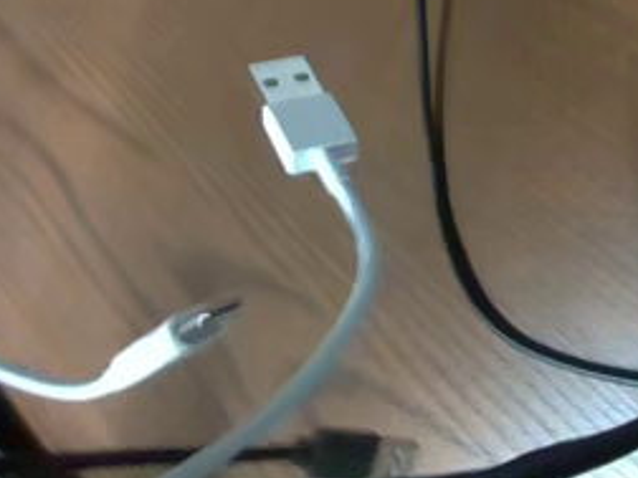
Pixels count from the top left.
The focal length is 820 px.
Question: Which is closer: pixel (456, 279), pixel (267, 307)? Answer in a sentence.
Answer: For pixel (456, 279) versus pixel (267, 307), closer to the camera is pixel (456, 279).

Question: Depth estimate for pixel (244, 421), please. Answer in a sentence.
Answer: The distance from the camera to pixel (244, 421) is 0.427 meters.

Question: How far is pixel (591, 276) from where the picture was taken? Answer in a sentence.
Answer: Pixel (591, 276) lies at roughly 0.302 meters from the camera.

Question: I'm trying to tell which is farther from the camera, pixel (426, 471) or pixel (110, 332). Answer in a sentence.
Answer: Depth comparison of pixel (426, 471) and pixel (110, 332): the farther is pixel (110, 332).

